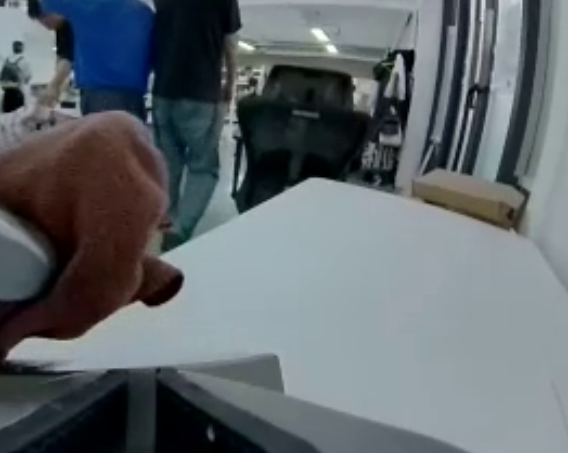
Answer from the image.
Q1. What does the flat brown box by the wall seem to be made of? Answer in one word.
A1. Cardboard

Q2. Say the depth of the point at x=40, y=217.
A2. approximately 8.3 cm

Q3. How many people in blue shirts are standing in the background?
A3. One

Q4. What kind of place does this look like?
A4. An office or workshop

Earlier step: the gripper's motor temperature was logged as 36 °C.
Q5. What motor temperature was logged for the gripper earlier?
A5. 36 °C

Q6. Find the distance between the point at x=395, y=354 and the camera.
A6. approximately 34.2 cm

